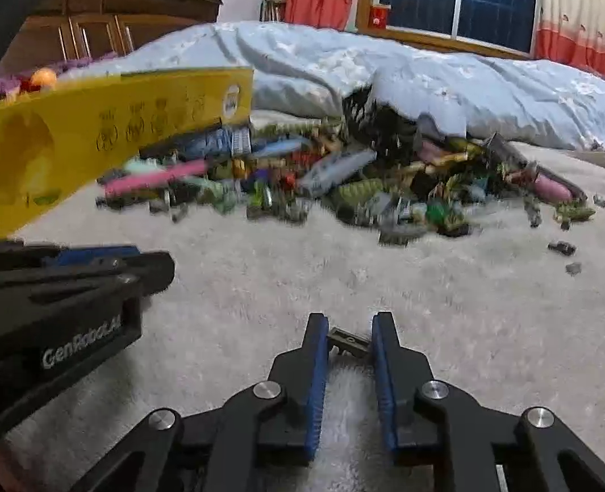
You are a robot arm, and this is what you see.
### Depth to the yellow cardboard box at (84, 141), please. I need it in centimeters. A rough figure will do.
About 24 centimeters.

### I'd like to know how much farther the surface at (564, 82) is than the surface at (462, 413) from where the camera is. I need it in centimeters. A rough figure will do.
About 52 centimeters.

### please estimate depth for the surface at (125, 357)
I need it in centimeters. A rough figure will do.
About 12 centimeters.

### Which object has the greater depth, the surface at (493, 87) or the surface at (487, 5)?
The surface at (487, 5).

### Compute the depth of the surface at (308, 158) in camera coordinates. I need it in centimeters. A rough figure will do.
About 28 centimeters.

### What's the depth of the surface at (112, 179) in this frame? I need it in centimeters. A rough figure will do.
About 26 centimeters.

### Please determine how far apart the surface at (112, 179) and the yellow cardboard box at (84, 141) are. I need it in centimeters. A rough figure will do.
About 4 centimeters.

